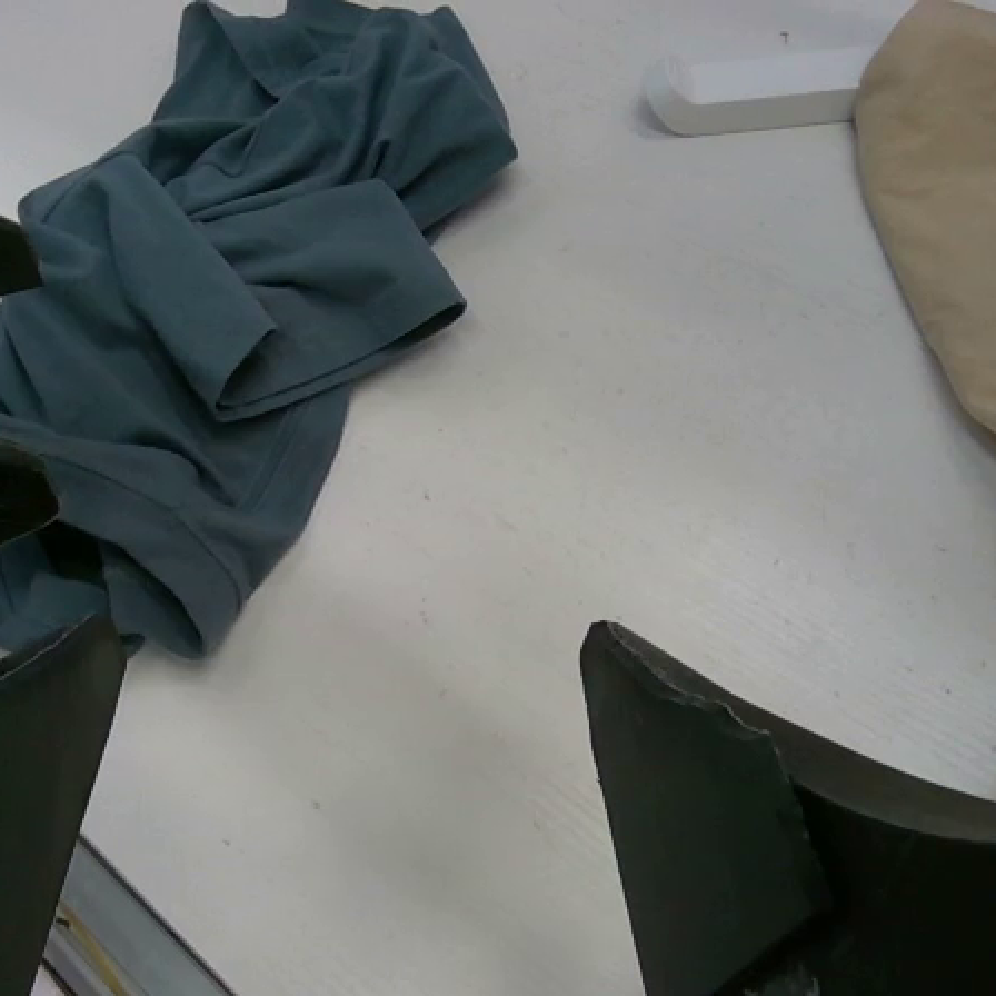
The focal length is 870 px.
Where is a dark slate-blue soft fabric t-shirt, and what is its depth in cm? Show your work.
Pixel: (238, 261)
Opposite edges: (36, 191), (344, 417)
Size in the image = sqrt((344 - 36)**2 + (417 - 191)**2) = 382 px
Actual size ~ 17.5 cm
Depth = focal length * actual size / size in the image = 870 * 17.5 / 382 = 39.9 cm
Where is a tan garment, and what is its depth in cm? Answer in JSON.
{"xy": [974, 121], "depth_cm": 39.7}
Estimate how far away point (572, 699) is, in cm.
34.1
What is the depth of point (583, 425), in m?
0.390
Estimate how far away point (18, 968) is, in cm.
11.2
